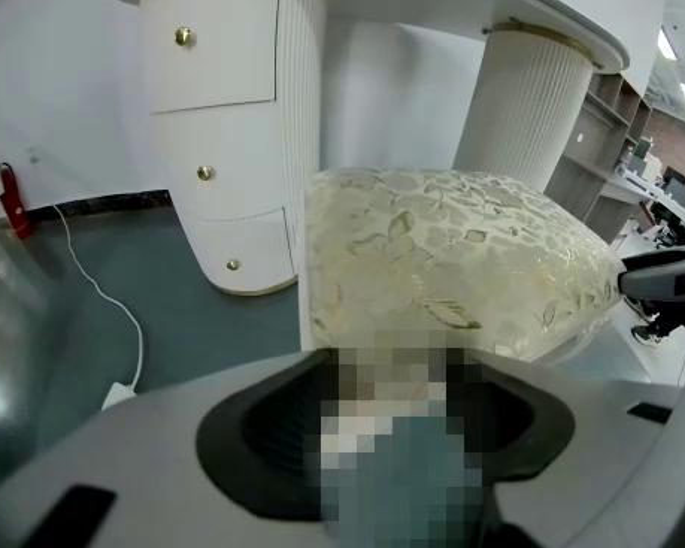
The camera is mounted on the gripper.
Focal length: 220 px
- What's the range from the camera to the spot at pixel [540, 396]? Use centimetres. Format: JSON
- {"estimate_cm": 4.7}
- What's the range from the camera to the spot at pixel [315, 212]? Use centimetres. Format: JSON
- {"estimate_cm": 14.1}
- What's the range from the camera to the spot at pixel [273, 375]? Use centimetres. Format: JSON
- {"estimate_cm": 7.7}
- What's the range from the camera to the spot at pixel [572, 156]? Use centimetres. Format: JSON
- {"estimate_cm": 74.6}
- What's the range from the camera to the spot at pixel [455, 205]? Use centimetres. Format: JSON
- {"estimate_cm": 13.0}
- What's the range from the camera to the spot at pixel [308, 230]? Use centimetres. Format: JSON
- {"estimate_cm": 13.4}
